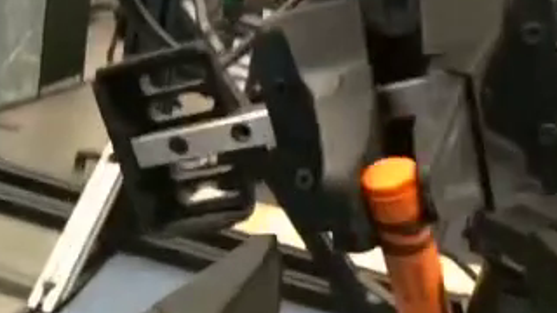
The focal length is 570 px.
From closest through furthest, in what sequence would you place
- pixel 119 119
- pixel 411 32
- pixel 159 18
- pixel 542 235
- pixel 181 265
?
pixel 542 235 → pixel 411 32 → pixel 119 119 → pixel 159 18 → pixel 181 265

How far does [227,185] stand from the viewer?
0.602ft

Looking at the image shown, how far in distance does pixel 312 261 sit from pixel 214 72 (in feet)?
1.313

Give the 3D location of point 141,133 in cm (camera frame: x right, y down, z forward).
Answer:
(-4.0, -0.7, 17.3)

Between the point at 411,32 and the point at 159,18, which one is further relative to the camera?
the point at 159,18

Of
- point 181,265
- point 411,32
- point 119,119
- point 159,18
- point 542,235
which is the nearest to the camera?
point 542,235

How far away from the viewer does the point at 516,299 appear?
47.8cm

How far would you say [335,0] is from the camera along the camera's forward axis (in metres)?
0.144

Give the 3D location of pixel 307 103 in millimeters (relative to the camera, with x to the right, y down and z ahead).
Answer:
(8, -14, 151)

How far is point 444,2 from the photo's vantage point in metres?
0.136

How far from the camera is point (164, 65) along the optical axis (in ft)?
0.575

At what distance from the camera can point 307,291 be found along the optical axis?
51.2 cm

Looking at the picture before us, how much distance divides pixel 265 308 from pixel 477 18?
0.085m

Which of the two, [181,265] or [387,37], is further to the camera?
[181,265]

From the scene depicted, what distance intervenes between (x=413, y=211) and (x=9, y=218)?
0.520 m

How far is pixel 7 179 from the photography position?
0.586 meters

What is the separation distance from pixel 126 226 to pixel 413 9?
0.437 m

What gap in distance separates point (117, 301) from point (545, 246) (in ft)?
1.383

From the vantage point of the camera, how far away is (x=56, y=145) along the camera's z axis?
2666 millimetres

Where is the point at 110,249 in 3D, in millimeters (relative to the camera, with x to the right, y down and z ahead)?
(-149, 84, 527)

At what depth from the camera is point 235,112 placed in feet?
0.578

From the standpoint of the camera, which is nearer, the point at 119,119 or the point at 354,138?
the point at 354,138

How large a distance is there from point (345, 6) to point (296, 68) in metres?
0.020
